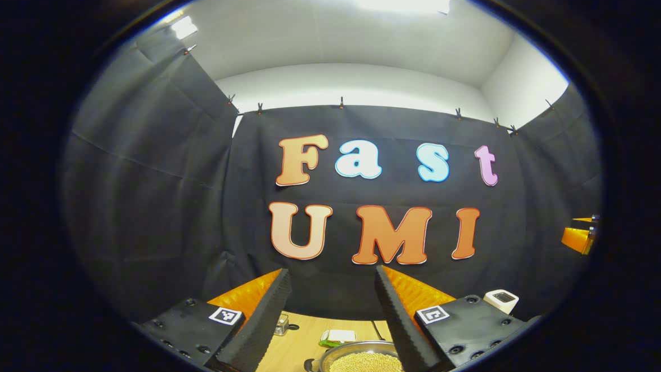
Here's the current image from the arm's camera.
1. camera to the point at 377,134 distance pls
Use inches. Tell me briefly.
That's 33.9 in.
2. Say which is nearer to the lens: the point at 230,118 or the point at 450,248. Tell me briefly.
The point at 450,248, by the look of it.
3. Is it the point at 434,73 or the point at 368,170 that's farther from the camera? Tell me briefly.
The point at 434,73 is further.
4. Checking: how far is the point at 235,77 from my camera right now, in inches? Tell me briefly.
It's roughly 76.9 in from the lens.
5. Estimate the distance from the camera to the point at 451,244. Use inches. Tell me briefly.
26.5 in, roughly.
